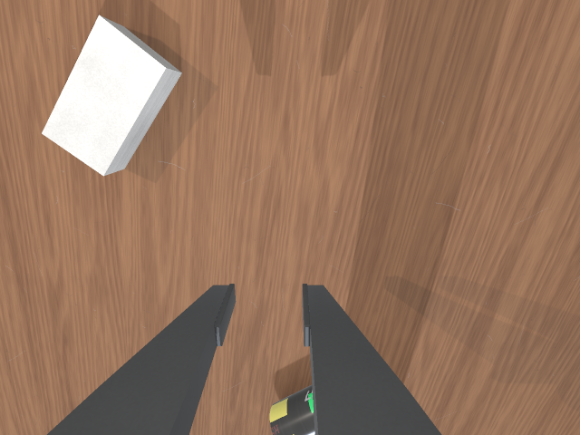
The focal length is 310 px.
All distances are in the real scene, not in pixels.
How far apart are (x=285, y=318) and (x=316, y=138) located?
12.2 centimetres

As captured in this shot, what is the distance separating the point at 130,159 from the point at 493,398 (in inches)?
11.83

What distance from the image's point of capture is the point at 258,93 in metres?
0.17

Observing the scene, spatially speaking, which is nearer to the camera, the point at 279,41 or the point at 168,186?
the point at 279,41

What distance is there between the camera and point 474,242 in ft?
0.62

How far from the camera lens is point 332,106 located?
166 mm

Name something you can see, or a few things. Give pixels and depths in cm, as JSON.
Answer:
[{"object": "block", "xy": [111, 98], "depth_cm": 14.9}]

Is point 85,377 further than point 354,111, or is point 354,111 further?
point 85,377

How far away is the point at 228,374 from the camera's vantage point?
23.1 centimetres

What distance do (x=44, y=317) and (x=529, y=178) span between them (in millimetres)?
327

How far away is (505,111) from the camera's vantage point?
164 mm

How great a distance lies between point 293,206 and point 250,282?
60 millimetres

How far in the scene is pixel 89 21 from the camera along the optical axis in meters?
0.16

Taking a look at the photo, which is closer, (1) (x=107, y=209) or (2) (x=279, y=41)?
(2) (x=279, y=41)

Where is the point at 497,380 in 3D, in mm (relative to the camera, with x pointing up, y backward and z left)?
(-118, -224, -150)

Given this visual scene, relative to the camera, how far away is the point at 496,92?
0.530ft

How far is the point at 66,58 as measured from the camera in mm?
163

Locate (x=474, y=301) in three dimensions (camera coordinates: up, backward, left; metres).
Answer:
(-0.055, -0.203, -0.121)
